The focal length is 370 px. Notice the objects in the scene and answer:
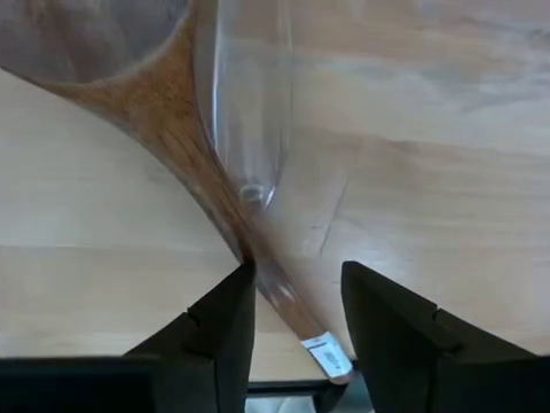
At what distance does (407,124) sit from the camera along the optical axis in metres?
0.106

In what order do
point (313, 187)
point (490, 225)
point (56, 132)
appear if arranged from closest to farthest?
point (56, 132), point (313, 187), point (490, 225)

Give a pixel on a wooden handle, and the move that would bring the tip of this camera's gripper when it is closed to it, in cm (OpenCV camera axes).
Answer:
[196,172], offset (-2.7, -2.9, -0.8)

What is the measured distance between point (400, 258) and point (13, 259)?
13.4 cm

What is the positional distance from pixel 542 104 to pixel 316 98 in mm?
68

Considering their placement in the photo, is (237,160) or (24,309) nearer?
(237,160)

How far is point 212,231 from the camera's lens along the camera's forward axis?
118mm

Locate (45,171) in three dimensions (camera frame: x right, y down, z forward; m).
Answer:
(-0.062, -0.009, 0.097)

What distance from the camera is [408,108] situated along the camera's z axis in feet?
0.336

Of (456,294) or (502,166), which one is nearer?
(502,166)

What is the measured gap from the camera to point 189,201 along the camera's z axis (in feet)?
0.359

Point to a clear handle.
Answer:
[249, 103]

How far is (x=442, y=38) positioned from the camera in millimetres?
91

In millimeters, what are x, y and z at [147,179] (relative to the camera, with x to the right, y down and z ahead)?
(-36, -8, 103)

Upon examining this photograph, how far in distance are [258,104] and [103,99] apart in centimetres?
3.7

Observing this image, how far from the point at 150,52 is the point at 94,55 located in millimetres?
12

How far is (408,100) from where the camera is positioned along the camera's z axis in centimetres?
10.1

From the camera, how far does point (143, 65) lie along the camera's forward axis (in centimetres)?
8.4

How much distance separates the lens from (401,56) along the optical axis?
0.304 feet
